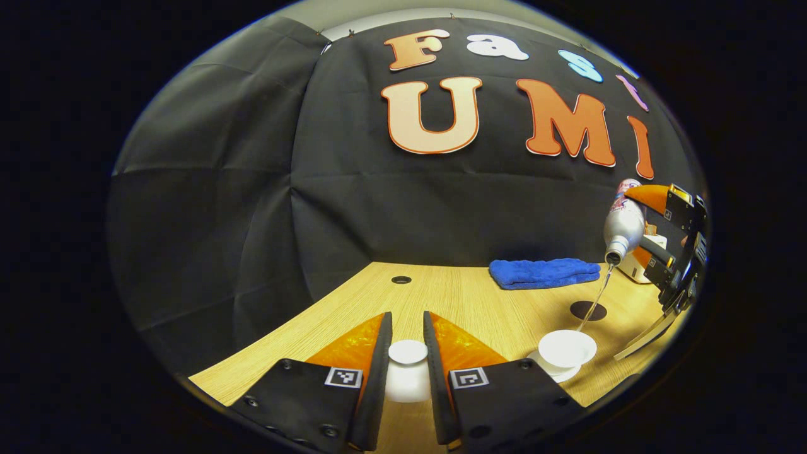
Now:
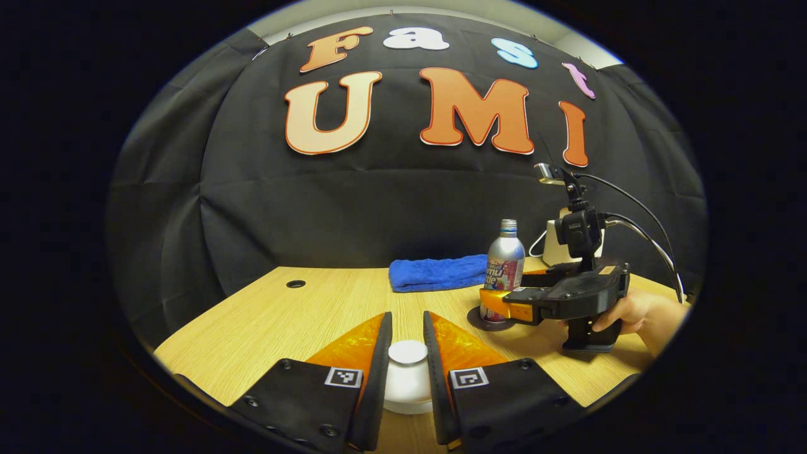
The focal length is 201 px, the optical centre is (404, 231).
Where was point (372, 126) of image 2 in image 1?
[481, 131]
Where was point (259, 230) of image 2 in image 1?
[358, 225]
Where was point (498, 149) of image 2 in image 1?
[589, 161]
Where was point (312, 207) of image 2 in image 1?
[421, 205]
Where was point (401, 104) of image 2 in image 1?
[503, 112]
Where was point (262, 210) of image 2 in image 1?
[364, 205]
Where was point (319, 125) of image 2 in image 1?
[426, 126]
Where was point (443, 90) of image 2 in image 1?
[540, 102]
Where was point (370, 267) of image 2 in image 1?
[469, 265]
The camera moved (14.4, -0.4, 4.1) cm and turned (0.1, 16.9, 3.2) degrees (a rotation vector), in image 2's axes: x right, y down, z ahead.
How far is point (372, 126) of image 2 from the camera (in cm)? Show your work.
Match in image 1: (481, 131)
Lens distortion: too large to triangulate
Depth by eye ≈ 48.4 cm
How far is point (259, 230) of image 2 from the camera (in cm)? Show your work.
Match in image 1: (358, 225)
Lens distortion: too large to triangulate
Depth by eye ≈ 54.1 cm
